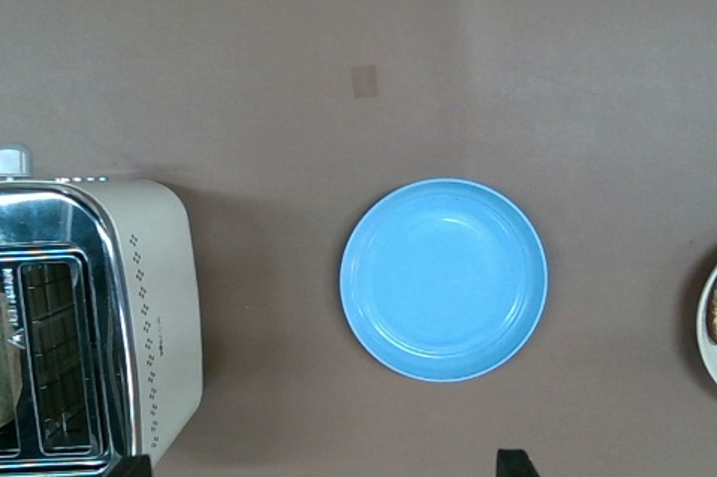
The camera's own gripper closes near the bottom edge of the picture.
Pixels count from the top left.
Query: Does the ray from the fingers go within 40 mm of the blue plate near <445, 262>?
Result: Nope.
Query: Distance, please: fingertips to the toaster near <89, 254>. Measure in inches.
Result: About 11.7 in.
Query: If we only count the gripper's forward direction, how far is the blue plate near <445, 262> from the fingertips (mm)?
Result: About 409 mm.
